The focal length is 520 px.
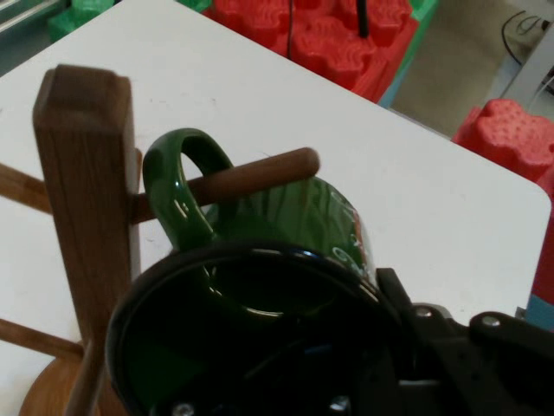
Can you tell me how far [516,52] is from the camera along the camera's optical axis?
74.76 inches

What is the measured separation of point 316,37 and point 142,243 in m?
0.485

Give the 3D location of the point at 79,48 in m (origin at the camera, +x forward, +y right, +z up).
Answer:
(0.625, -0.235, 0.189)

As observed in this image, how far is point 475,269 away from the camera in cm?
53.6

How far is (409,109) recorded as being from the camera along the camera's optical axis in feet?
5.222

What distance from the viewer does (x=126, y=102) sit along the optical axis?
12.5 centimetres

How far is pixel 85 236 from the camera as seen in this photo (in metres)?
0.152

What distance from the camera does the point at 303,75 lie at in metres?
0.674

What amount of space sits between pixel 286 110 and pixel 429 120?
41.79 inches

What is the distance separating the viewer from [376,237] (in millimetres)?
538

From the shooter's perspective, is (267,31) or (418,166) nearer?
(418,166)

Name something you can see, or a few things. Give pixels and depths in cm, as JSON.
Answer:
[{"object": "peg", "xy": [260, 178], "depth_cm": 15.1}]

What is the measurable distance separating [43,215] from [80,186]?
0.383m

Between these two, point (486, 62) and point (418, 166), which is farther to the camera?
point (486, 62)

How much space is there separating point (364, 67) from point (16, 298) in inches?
24.10

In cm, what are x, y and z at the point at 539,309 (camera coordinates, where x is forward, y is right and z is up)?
(84.9, 42.1, -16.5)

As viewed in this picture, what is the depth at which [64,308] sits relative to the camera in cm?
43.4

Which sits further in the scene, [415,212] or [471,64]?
[471,64]
